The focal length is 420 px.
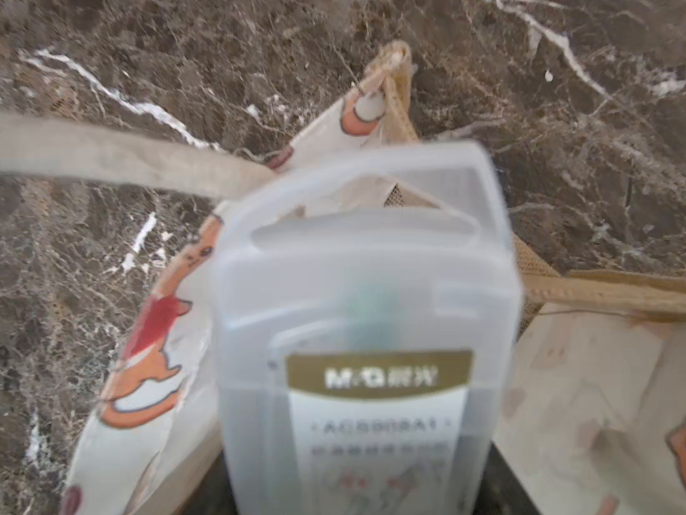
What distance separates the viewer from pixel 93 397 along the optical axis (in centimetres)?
27.8

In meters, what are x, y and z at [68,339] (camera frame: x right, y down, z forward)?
(-0.176, 0.048, 0.281)

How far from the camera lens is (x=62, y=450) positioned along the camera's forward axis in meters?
0.28

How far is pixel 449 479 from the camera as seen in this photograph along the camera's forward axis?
2.69 inches

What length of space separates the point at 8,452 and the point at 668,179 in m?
0.43

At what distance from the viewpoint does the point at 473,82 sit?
25.0 centimetres

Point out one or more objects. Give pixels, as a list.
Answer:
- white rope handle [19, 147]

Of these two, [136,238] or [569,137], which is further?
[136,238]

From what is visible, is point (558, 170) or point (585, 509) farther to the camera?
point (558, 170)

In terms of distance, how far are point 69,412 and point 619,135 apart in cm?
37.4

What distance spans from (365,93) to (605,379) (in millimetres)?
125

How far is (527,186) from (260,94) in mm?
176

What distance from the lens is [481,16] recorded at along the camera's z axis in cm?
25.1

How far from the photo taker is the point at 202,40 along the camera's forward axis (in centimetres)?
27.6

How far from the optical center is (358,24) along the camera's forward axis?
26.1 cm

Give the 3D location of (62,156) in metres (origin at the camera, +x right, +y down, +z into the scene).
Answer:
(-0.053, -0.018, 0.080)

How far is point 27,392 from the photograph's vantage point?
28.4 centimetres

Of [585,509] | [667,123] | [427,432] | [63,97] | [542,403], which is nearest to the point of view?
[427,432]
